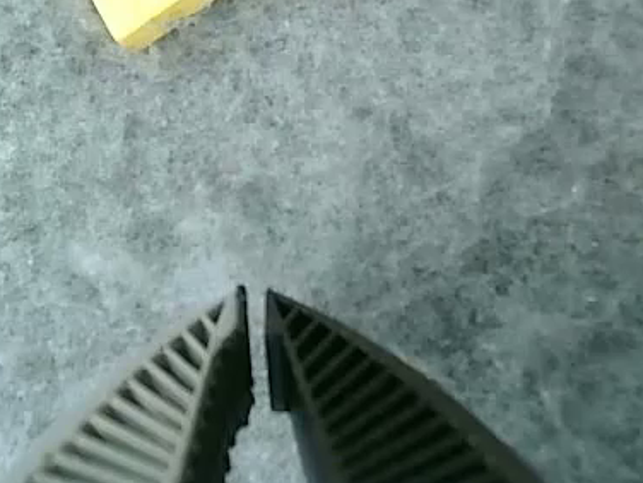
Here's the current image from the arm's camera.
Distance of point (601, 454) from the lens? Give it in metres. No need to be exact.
0.13m.
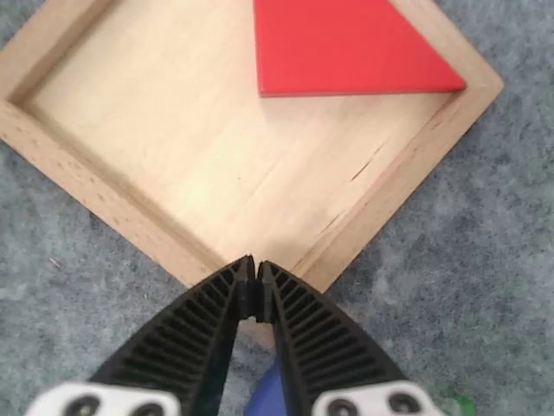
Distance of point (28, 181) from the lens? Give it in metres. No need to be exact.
0.13m.
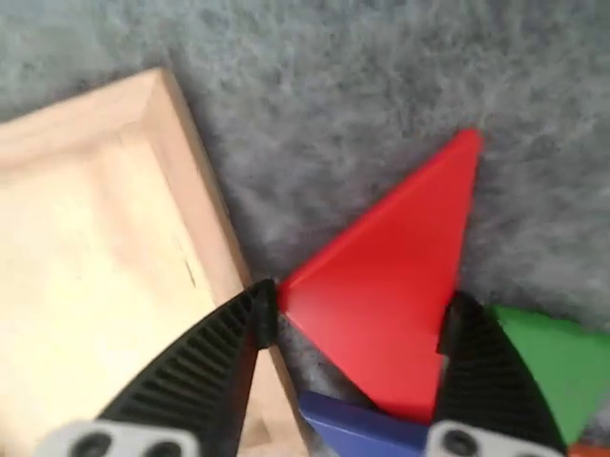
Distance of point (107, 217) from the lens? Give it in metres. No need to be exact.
0.12m.
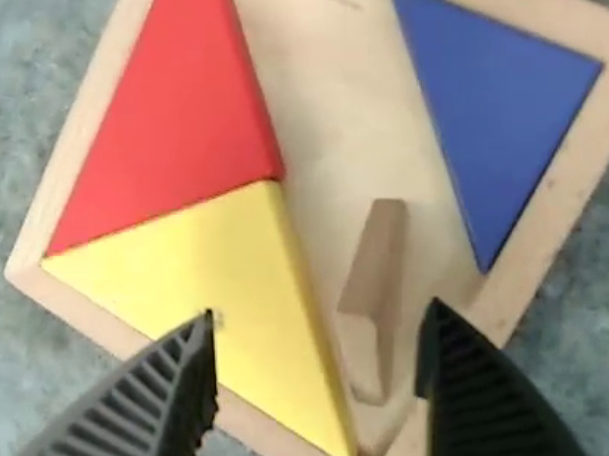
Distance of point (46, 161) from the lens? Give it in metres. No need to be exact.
0.18m.
